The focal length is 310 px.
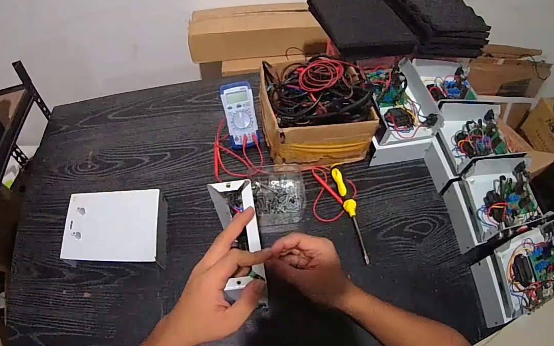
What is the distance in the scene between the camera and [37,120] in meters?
1.28

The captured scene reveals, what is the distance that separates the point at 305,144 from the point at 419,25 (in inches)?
14.92

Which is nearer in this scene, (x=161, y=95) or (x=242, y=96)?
(x=242, y=96)

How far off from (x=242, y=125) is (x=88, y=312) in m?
0.50

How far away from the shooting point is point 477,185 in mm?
538

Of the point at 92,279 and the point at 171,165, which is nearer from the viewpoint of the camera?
the point at 92,279

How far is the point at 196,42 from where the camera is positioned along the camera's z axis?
948 mm

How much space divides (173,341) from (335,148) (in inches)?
17.83

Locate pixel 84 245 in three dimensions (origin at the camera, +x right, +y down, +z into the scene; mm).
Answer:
(-344, 141, 478)

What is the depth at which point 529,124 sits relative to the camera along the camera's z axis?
1.37 meters

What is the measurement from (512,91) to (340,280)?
1742mm

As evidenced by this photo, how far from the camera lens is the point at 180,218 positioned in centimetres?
58.6

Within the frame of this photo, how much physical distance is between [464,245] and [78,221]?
0.76 metres

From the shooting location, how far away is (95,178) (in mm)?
631

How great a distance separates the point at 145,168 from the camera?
655mm

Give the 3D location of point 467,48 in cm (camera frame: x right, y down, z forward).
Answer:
(48.5, -29.7, 63.3)

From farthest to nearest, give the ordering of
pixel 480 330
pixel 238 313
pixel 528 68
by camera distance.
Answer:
pixel 528 68 → pixel 480 330 → pixel 238 313

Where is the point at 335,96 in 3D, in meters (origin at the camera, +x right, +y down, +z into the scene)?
(0.109, -0.140, 0.556)

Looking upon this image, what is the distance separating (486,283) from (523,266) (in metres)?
0.08

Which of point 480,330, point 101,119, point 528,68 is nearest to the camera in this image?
point 480,330

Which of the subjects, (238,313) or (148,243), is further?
(148,243)

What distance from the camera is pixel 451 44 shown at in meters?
0.62

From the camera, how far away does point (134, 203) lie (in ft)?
1.77
